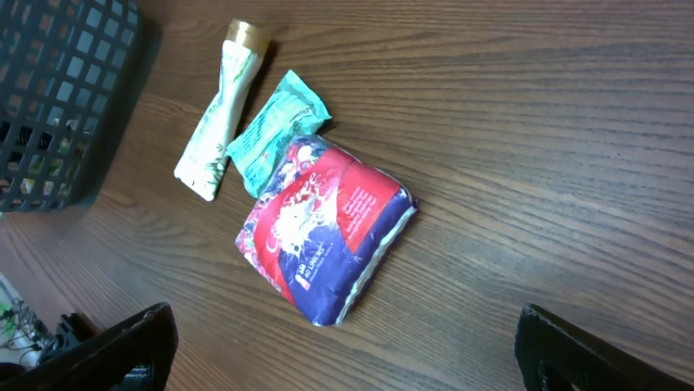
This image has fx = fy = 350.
### Would pushing the tube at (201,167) to the right, as seen from the camera, move it toward the purple package?
A: no
B: yes
B: yes

### Which way would a fan aimed from the purple package at the tube push the air, left or right as seen by the camera?
A: left
B: right
A: left

### If the tube and the purple package were slid sideways until both sat on one line of sight from the camera, which would be hidden behind the other, the tube or the purple package?
A: the purple package
B: the tube
B: the tube

### The basket at (71,38) would fall on which page of a book spread, left or right, if the image is printed mirrored?
A: left
B: right
B: right

